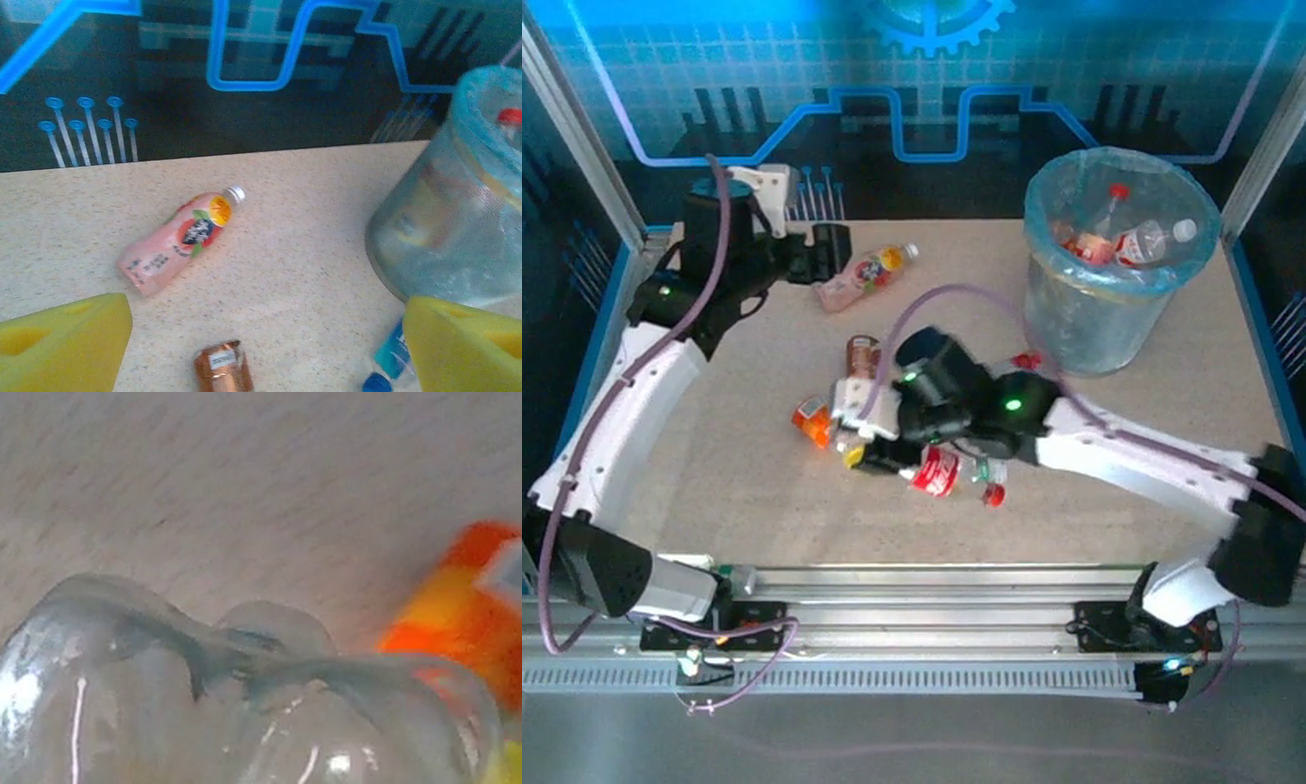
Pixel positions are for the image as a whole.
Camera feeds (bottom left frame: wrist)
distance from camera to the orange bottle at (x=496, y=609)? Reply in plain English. The orange bottle at (x=496, y=609) sits about 0.284 metres away.
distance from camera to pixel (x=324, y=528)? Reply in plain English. Pixel (x=324, y=528) sits about 0.349 metres away.
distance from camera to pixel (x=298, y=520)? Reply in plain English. Pixel (x=298, y=520) sits about 0.348 metres away.
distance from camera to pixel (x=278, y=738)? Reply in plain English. Pixel (x=278, y=738) sits about 0.072 metres away.
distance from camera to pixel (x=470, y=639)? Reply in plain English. Pixel (x=470, y=639) sits about 0.280 metres away.
